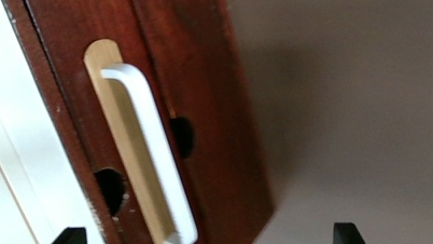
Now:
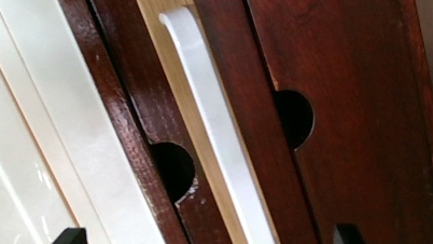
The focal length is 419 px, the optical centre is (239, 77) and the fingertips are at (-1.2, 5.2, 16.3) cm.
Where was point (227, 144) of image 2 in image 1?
[164, 158]
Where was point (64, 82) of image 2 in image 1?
[32, 132]
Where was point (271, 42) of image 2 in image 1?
[168, 84]
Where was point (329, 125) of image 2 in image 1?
[204, 138]
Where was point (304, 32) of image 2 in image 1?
[185, 76]
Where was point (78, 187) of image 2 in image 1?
[41, 217]
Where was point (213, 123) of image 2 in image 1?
[155, 144]
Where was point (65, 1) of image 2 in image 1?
[33, 65]
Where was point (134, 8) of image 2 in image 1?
[82, 66]
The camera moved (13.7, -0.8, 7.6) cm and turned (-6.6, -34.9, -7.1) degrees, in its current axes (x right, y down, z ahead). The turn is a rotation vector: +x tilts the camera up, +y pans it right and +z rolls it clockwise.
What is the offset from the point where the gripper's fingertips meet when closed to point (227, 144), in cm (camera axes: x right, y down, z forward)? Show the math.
In image 1: (164, 158)
Lens distortion: small
Corrected for the turn = (164, 158) rotated by (6.6, 34.9, 7.1) degrees = (423, 118)
Disparity in x = 423 - 227 = 196 px
Pixels from centre = 423 - 239 = 184 px
Depth = (focal length × move right - pixels from centre × move ahead) / disparity = (419 × 13.7 - 184 × 7.6) / 196 = (5740.3 - 1398.4) / 196 = 4341.9 / 196 = 22.2 cm
Right of the camera = (x - centre x) × depth / focal length = (227 - 239) × 22.2 / 419 = -0.6 cm
Down from the camera = (y - centre y) × depth / focal length = (144 - 77) × 22.2 / 419 = 3.5 cm
From the fingertips = (right, down, depth) - fingertips = (-0.6, 3.5, 22.2) - (-1.2, 5.2, 16.3) = (0.6, -1.7, 5.9) cm
Would the fingertips close on that exact spot? no
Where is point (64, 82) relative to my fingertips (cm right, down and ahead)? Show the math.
In image 1: (32, 132)
Lens distortion: small
Corrected for the turn = (32, 132) rotated by (6.6, 34.9, 7.1) degrees = (301, 71)
Disparity in x = 301 - 64 = 237 px
Pixels from centre = 301 - 239 = 62 px
Depth = (focal length × move right - pixels from centre × move ahead) / disparity = (419 × 13.7 - 62 × 7.6) / 237 = (5740.3 - 471.2) / 237 = 5269.1 / 237 = 22.2 cm
Right of the camera = (x - centre x) × depth / focal length = (64 - 239) × 22.2 / 419 = -9.3 cm
Down from the camera = (y - centre y) × depth / focal length = (82 - 77) × 22.2 / 419 = 0.3 cm
From the fingertips = (right, down, depth) - fingertips = (-9.3, 0.3, 22.2) - (-1.2, 5.2, 16.3) = (-8.1, -4.9, 5.9) cm
Would the fingertips close on that exact spot? no
